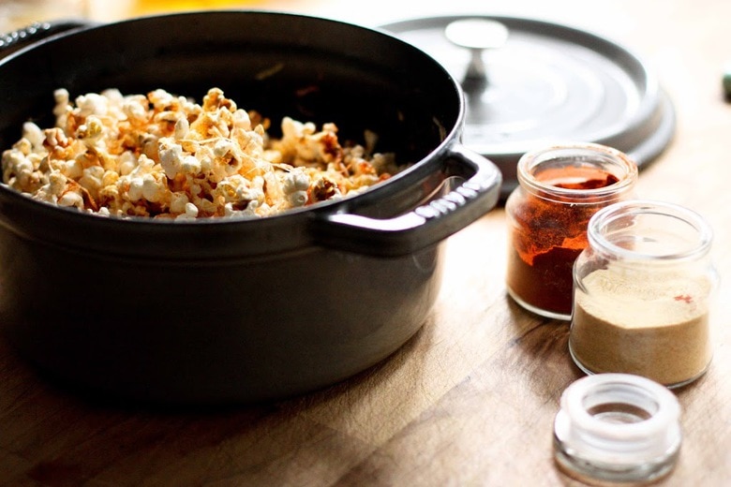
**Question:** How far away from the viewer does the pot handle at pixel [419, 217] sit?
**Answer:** Roughly 24.7 inches.

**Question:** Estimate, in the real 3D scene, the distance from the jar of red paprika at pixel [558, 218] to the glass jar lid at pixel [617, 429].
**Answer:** Roughly 5.3 inches.

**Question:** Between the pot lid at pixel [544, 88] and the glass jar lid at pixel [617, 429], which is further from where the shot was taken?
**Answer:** The pot lid.

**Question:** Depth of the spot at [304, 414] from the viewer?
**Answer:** Roughly 27.4 inches.

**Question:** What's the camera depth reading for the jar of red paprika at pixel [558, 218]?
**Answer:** Roughly 29.2 inches.

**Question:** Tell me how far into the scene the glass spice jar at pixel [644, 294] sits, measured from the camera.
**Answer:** Roughly 27.4 inches.

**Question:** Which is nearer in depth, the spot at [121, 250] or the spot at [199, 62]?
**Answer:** The spot at [121, 250].

